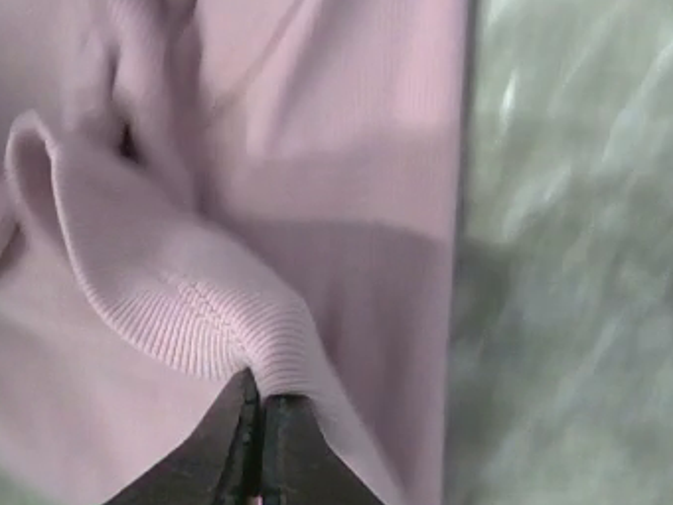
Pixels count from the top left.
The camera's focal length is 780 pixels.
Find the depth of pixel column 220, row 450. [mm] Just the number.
100
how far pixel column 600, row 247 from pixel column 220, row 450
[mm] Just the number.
121
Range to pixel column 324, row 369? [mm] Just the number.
149
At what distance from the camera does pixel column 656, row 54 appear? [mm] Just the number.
171
